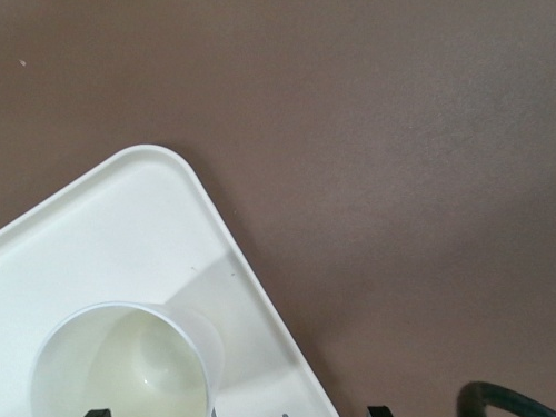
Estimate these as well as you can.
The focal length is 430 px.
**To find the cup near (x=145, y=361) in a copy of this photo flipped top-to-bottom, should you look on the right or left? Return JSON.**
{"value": "left"}

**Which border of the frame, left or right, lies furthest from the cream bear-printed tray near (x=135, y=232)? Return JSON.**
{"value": "right"}

